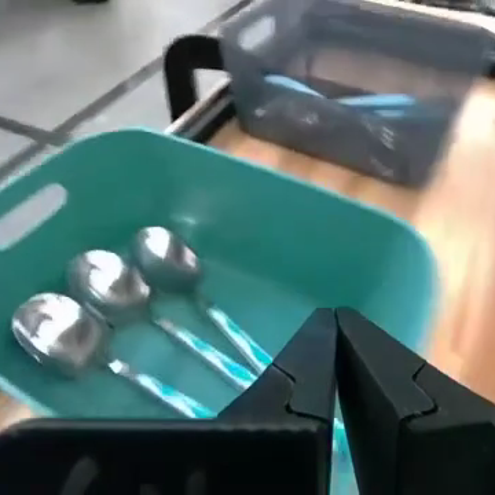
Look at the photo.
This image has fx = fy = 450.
To center the spoon @ (61, 334) on the gripper's axis, what sideways and vertical motion is required, in centimetres? Answer: 13.1 cm to the left, then 6.2 cm down.
Approach-axis distance from fingertips to the spoon @ (61, 334), please. (in centimetres) Answer: About 10.2 cm.
Tell me how much farther the gripper must advance to line up with the teal bin @ (301, 249). (in centimetres) Answer: About 13.5 cm.
Is my end effector aligned on the teal bin @ (301, 249) inside 1 cm? Reply YES or NO. Answer: NO.
